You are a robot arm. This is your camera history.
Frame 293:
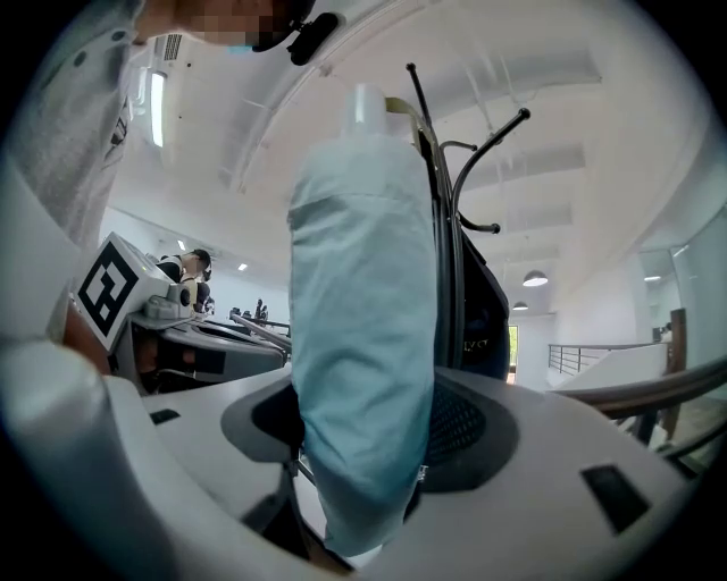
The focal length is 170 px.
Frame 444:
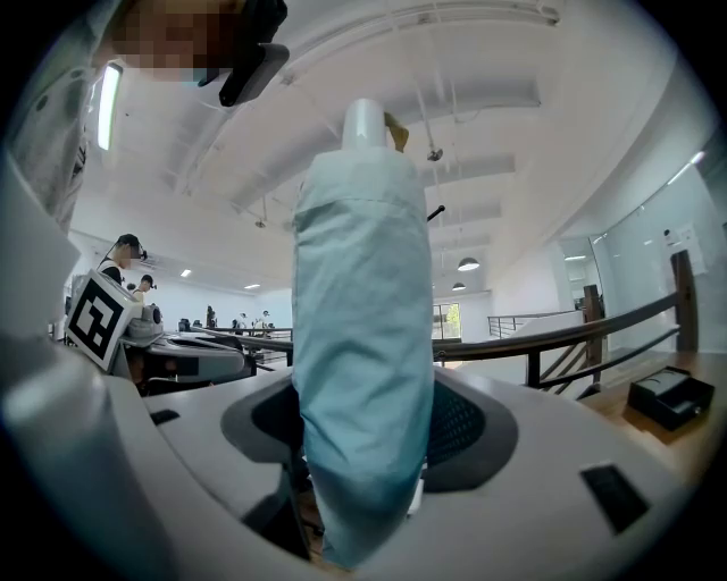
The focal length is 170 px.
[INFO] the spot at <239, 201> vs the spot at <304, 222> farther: The spot at <239, 201>.
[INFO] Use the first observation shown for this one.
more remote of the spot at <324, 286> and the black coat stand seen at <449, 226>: The black coat stand seen at <449, 226>.
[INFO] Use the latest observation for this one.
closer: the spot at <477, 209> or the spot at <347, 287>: The spot at <347, 287>.
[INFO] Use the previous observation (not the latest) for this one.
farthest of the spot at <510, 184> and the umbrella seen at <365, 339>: The spot at <510, 184>.
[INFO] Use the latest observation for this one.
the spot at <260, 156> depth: 2.1 metres.
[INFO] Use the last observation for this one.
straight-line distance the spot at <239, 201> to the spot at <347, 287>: 4.4 metres.
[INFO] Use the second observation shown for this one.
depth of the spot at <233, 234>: 3.7 metres.
